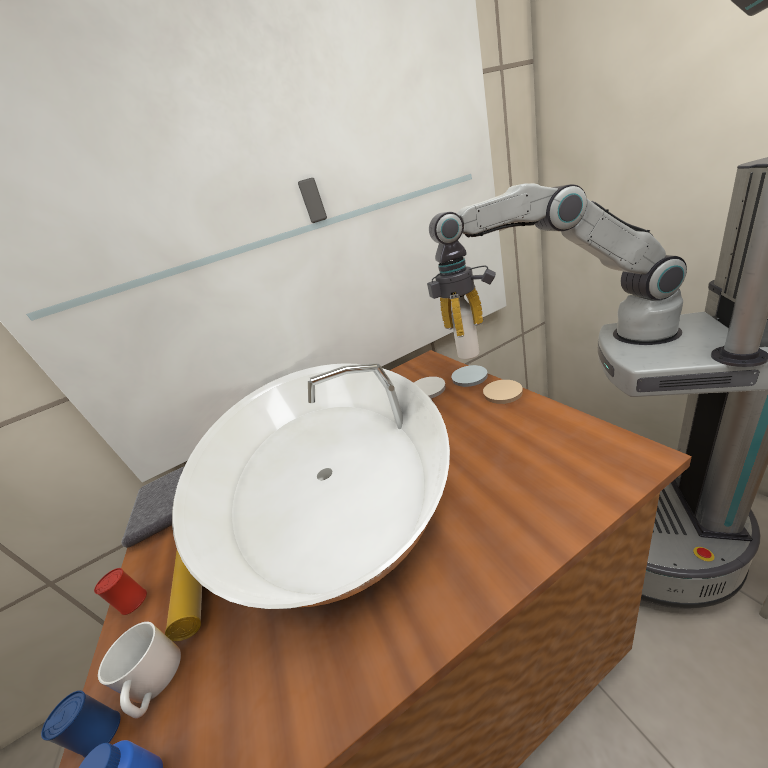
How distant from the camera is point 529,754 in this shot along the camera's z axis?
893mm

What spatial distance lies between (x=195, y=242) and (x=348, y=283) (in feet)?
1.686

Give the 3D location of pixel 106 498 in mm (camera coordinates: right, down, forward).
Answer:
(-1027, 424, 1190)

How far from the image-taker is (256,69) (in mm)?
929

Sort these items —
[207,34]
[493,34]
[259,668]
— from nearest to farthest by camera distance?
[259,668] → [207,34] → [493,34]

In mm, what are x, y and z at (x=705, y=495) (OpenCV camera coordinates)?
(1020, 354, 1020)

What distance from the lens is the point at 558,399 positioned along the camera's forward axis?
83.01 inches

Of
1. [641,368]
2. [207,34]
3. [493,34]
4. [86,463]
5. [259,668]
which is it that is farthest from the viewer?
[493,34]

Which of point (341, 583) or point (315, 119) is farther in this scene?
point (315, 119)

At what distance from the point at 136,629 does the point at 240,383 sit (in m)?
0.761

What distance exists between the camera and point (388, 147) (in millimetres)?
1153

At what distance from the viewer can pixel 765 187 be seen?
1.892 feet

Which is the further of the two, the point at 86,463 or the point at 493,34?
the point at 493,34

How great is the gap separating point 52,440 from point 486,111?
6.473 ft

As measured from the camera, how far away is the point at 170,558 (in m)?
0.802

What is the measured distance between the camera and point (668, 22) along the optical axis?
100.5 cm

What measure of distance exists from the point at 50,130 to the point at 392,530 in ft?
4.154

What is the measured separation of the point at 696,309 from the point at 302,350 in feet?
5.091

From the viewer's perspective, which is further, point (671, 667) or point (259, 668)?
point (671, 667)

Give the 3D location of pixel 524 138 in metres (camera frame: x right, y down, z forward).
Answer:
(0.645, -1.128, 1.477)

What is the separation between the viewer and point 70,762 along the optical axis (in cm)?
49.8

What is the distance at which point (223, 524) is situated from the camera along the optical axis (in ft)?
2.564

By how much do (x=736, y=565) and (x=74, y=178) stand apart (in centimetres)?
216.4
